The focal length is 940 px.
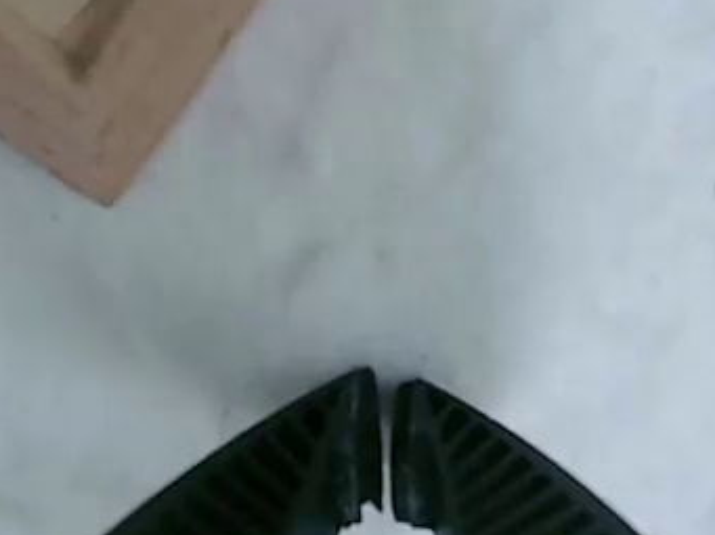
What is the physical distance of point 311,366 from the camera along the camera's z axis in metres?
0.117

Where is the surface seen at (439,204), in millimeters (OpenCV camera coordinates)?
(9, -7, 109)

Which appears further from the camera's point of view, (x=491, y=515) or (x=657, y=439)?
(x=657, y=439)

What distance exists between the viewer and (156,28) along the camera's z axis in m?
0.095

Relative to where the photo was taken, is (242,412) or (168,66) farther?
(242,412)

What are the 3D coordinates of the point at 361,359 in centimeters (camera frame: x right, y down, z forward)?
(0.1, 1.1, 11.6)

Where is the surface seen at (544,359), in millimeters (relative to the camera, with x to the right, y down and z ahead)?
(23, 11, 115)

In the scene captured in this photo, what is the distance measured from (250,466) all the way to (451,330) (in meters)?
0.029

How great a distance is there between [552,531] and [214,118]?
0.186 feet

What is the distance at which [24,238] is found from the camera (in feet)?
0.368

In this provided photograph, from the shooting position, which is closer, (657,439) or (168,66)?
(168,66)

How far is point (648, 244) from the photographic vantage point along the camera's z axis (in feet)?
0.358

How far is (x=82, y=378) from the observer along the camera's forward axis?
4.66 inches

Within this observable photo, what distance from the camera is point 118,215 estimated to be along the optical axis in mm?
111

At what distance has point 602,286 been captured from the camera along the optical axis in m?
0.111

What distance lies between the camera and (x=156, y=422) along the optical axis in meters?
0.120

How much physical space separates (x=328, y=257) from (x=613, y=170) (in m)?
0.034

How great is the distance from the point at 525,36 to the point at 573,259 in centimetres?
2.7

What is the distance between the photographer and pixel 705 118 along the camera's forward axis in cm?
10.4

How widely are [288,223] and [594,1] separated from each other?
4.2cm
